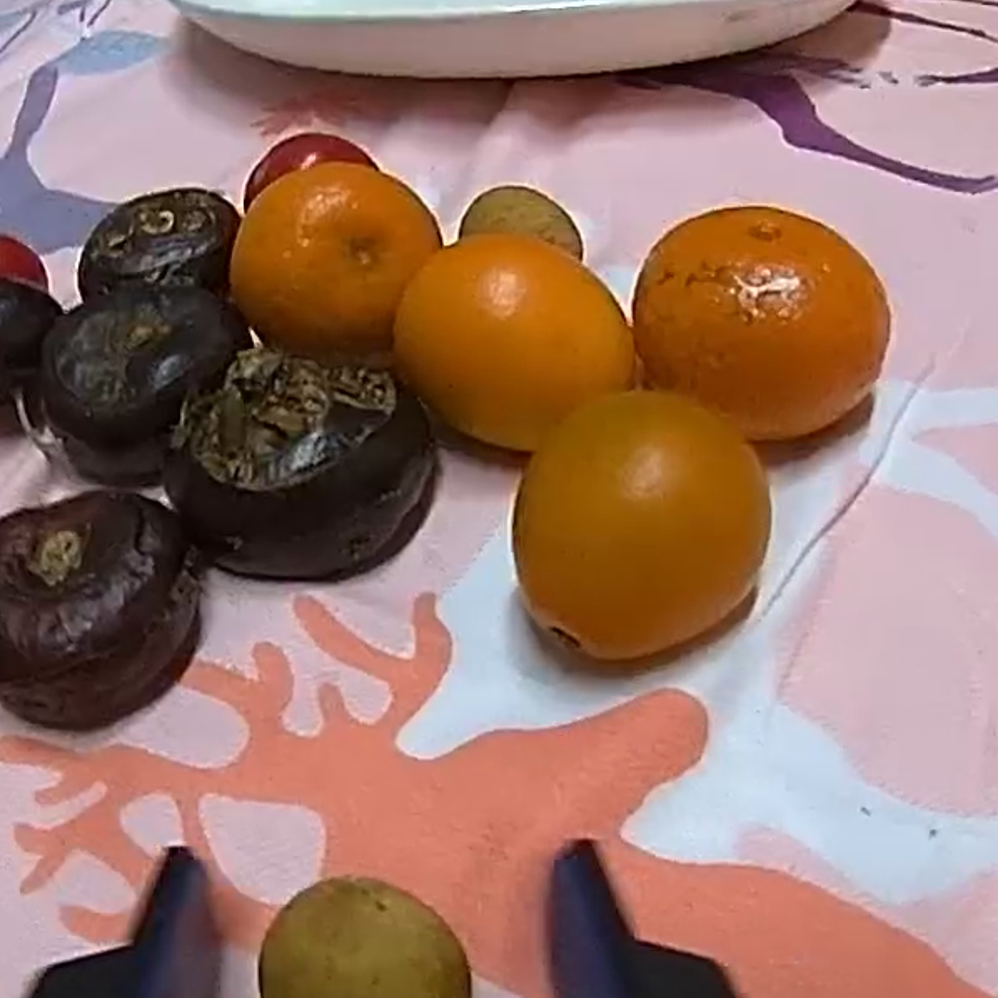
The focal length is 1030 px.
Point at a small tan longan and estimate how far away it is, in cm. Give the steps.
Pixel: (366, 985)
Edge pixels: (257, 990), (473, 990)
Apparent size = 473 - 257 = 216 px
Physical size ~ 2.4 cm
Distance = focal length * physical size / apparent size = 1030 * 2.4 / 216 = 11.4 cm
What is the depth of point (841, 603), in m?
0.14
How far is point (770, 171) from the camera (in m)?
0.22
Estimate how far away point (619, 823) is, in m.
0.13
